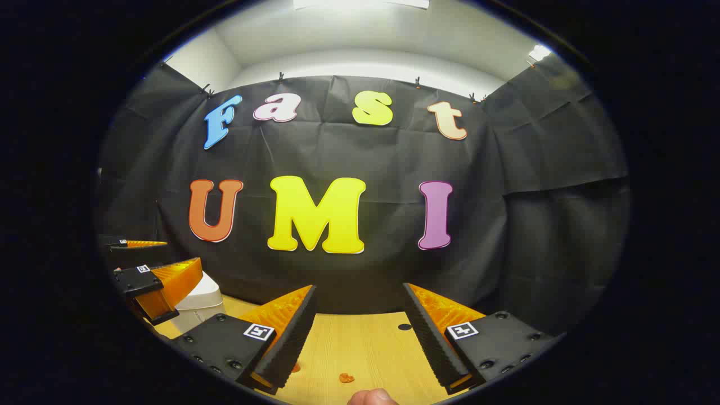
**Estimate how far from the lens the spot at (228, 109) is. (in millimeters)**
609 mm.

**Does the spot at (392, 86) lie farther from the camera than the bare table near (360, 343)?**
Yes.

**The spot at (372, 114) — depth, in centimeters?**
73.2 cm.

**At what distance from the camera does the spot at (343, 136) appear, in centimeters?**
69.1 cm.

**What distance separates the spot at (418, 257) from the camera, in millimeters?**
642 mm.

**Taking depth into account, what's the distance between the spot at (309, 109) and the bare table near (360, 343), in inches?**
43.2 in.

